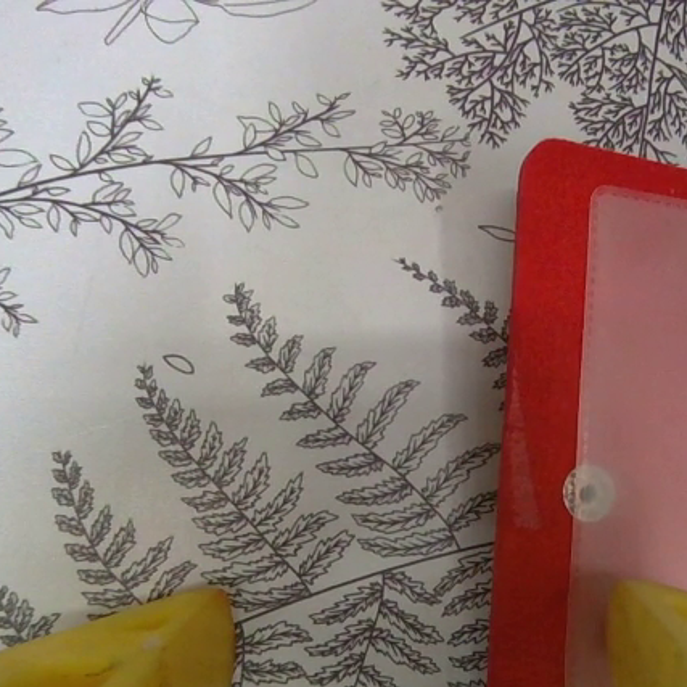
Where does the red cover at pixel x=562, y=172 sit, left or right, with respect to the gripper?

right

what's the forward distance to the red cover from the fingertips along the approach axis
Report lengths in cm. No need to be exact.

3

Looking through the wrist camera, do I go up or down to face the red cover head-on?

up

